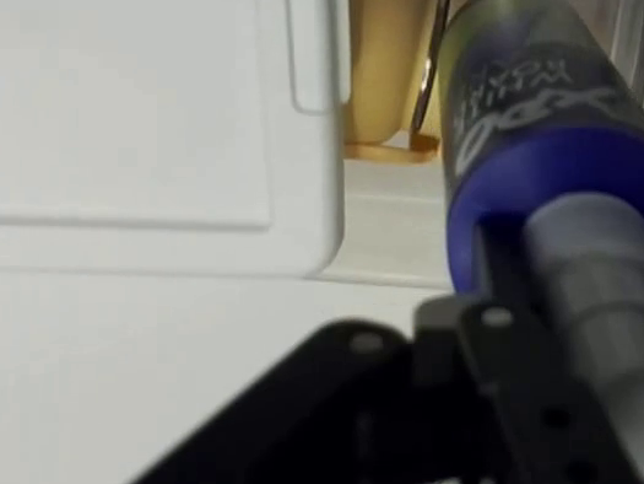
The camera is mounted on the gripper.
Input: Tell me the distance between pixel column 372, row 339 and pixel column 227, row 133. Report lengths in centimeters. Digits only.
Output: 20.7
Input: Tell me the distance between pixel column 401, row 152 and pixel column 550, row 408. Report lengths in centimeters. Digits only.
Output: 27.1
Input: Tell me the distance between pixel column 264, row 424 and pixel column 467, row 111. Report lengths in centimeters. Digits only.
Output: 11.3
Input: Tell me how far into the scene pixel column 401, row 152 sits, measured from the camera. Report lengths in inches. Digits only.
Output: 14.3
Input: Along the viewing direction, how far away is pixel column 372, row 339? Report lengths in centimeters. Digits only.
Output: 12.0
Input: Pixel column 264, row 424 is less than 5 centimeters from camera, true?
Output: No
